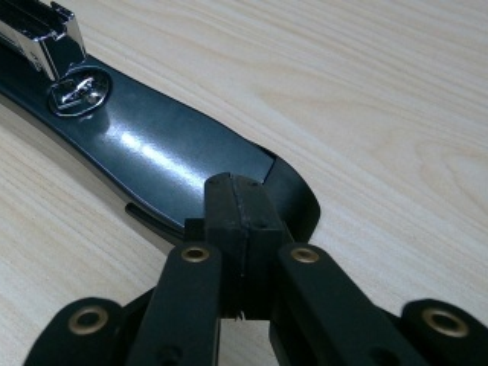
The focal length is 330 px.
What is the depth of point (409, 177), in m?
0.142
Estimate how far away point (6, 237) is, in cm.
12.4
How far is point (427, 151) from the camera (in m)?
0.149
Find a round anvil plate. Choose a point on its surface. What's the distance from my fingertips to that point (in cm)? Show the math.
Where the fingertips would meet: pixel (227, 202), depth ≈ 11.2 cm
Round anvil plate: pixel (77, 92), depth ≈ 13.7 cm
Ahead = object depth - fingertip depth = 13.7 - 11.2 = 2.5 cm
Right of the fingertips ≈ -6.0 cm
Down from the fingertips ≈ -4.4 cm
Straight-line distance = √(ahead² + right² + down²) = √(2.5² + (-6.0)² + (-4.4)²) = 7.8 cm
